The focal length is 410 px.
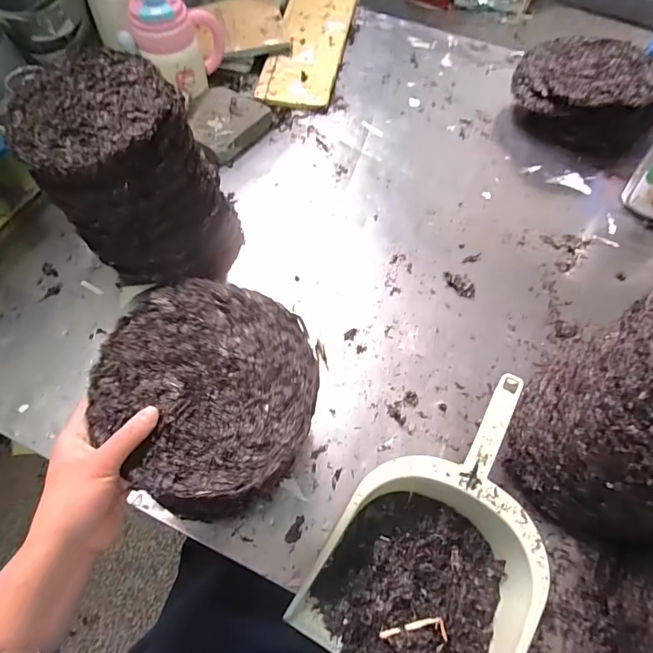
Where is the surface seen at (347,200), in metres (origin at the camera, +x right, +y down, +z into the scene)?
(0.036, -0.220, 0.746)

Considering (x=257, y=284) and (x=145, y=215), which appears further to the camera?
(x=257, y=284)

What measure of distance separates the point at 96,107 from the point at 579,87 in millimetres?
771

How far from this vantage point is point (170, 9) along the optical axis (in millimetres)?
734

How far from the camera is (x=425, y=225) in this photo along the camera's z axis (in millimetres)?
728

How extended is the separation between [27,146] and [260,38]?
638 mm

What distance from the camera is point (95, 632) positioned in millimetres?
907

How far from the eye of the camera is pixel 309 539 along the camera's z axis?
466 mm

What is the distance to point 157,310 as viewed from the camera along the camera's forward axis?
1.282ft

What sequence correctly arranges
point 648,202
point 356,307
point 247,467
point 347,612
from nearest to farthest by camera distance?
1. point 247,467
2. point 347,612
3. point 356,307
4. point 648,202

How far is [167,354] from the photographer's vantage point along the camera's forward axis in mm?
371

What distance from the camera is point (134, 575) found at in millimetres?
977

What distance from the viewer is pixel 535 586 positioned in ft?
1.253

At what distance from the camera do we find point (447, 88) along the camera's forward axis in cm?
89.9

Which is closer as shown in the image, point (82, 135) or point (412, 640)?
point (412, 640)

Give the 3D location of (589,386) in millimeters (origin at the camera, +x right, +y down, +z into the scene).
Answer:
(260, 61, 402)

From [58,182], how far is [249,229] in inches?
11.17

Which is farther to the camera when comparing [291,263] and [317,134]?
[317,134]

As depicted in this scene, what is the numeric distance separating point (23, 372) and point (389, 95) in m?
0.836

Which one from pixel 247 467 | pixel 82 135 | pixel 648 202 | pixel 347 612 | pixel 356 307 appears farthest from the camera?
pixel 648 202

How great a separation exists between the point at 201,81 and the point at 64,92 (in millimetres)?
379

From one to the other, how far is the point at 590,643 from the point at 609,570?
0.271 feet

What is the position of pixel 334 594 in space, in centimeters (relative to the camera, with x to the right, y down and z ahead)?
(0.9, 30.0, 42.9)
